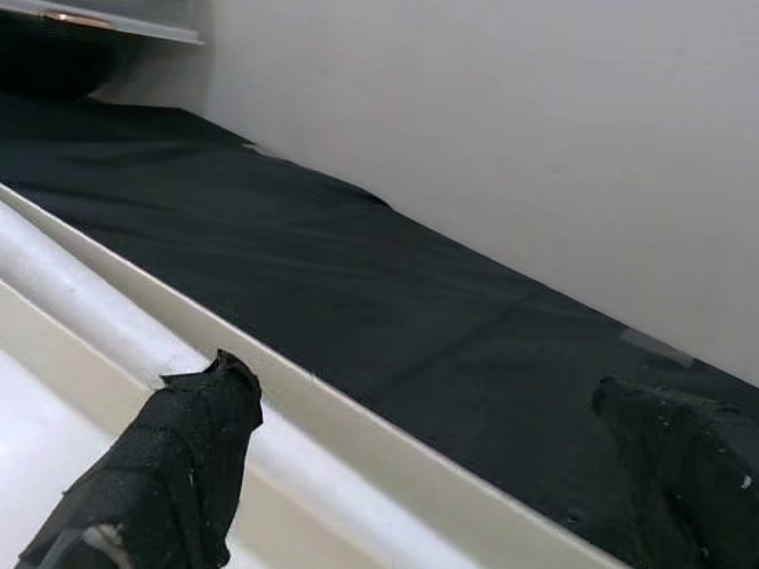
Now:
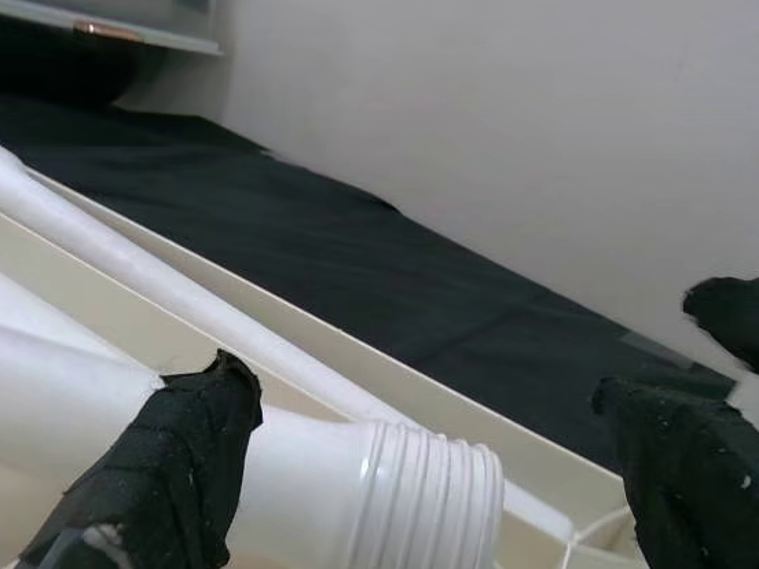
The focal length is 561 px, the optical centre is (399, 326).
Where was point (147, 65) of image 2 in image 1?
[124, 56]
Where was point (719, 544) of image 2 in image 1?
on the gripper
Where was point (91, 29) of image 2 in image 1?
[62, 17]
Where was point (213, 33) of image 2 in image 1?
[192, 20]
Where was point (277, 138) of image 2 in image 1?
[260, 130]
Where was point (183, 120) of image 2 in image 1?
[162, 113]
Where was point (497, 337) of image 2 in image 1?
[494, 340]
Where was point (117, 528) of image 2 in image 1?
on the gripper
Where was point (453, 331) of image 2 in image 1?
[448, 335]
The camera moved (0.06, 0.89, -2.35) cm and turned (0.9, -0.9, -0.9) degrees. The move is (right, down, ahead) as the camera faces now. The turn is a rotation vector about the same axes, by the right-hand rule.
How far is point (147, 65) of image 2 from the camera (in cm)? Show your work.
Same point in image 1: (124, 56)
Lens distortion: small
With the camera's turn undone = (124, 56) rotated by (-0.9, 0.9, 0.9) degrees = (141, 65)
Shift in x = 141 - 147 = -6 px, too small to triangulate
Depth by eye ≈ 79.1 cm
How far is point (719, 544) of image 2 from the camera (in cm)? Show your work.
Same point in image 1: it moves with the camera, so can't triangulate
Depth by eye ≈ 7.1 cm
